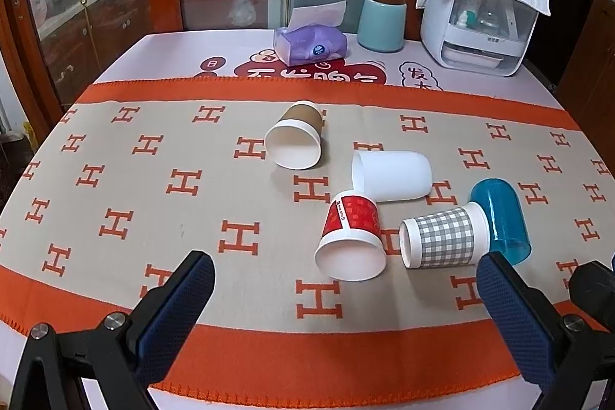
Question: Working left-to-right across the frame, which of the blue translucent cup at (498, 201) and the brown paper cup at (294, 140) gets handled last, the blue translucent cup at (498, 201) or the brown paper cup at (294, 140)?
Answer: the blue translucent cup

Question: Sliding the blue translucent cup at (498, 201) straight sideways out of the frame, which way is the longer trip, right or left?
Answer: left

